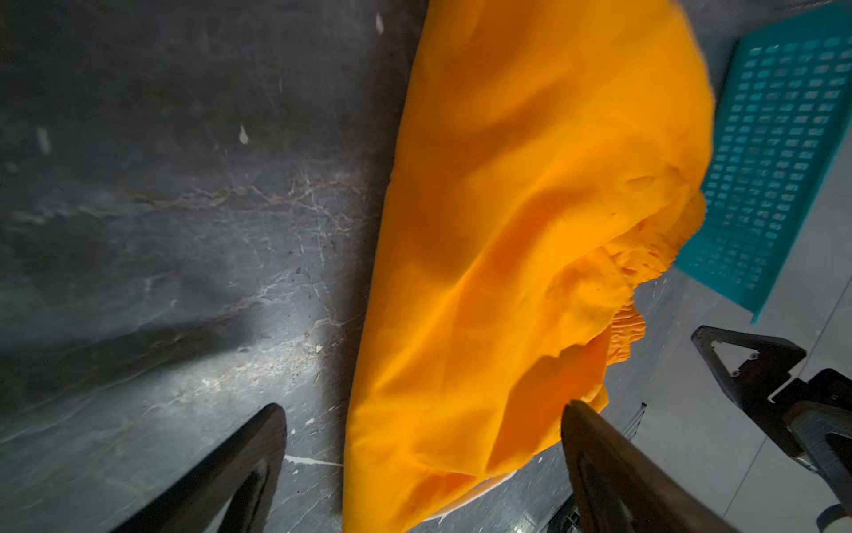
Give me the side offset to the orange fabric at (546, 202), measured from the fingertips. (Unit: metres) That's 0.051 meters to the right.
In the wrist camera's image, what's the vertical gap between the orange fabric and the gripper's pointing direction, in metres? Should be 0.051 meters up.
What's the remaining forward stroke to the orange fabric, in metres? Still 0.057 meters.
